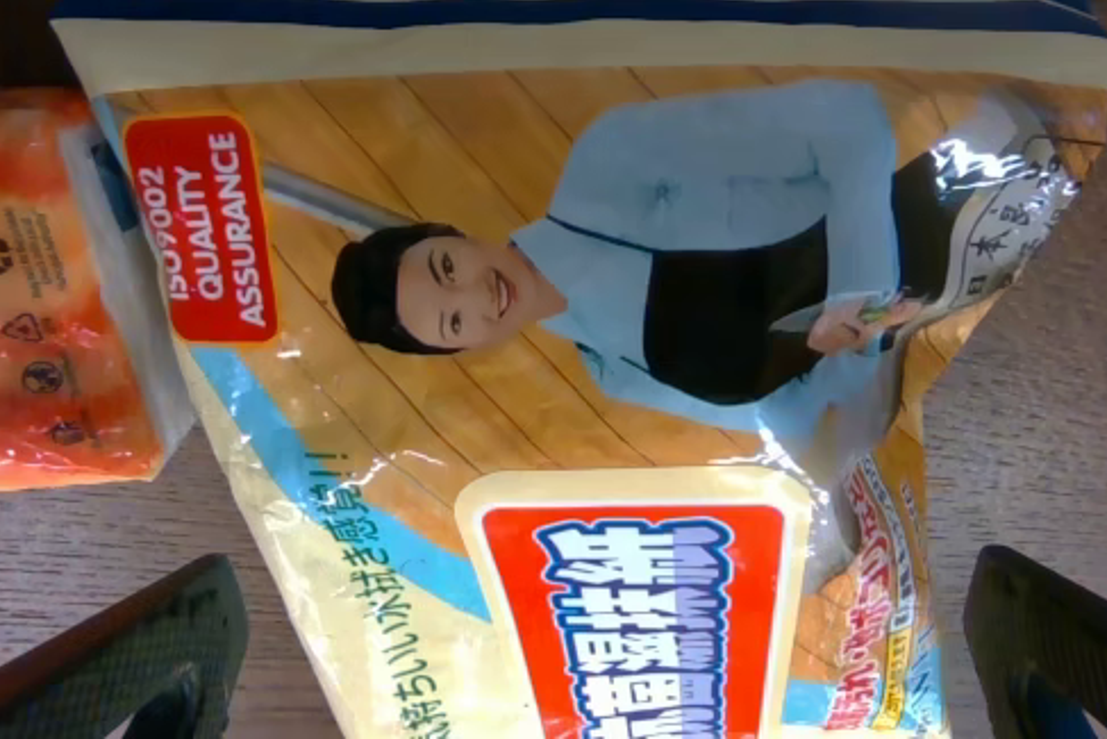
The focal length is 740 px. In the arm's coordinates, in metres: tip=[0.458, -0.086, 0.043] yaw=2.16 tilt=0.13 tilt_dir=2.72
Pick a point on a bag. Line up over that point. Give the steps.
Bag: pixel (35, 399)
Spot straight below the gripper: (594, 532)
Offset right in the picture ≈ -0.075 m
Offset up in the picture ≈ 0.021 m
Picture right, in the arm's axes = (cos(yaw), sin(yaw)) = (cos(2.16), sin(2.16)) = (-0.556, 0.831)
Picture up, in the arm's axes = (-sin(yaw), cos(yaw)) = (-0.831, -0.556)
Move = offset right × picture right + offset up × picture up = -0.075 × (-0.556, 0.831) + 0.021 × (-0.831, -0.556) = (0.024, -0.074) m
New position = tip + move = (0.458, -0.086) + (0.024, -0.074) = (0.482, -0.160) m
Length of the move = √(0.024² + (-0.074)²) = 0.078 m
Already lined up (within 0.02 m)? 0.078 ≥ 0.02, so no
